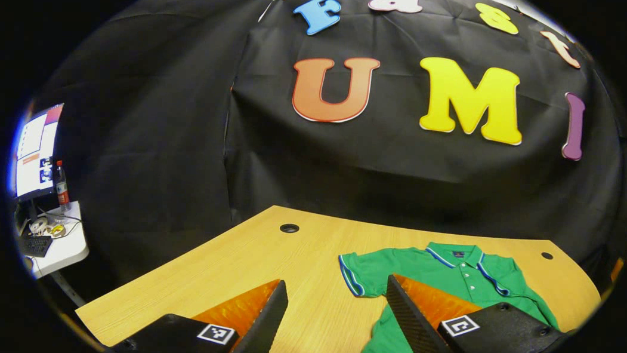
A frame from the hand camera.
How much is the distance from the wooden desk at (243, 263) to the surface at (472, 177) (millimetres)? approximately 698 millimeters
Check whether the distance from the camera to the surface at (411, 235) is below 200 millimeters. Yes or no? no
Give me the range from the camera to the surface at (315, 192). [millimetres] approximately 717 millimeters
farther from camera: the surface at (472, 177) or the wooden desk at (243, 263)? the surface at (472, 177)
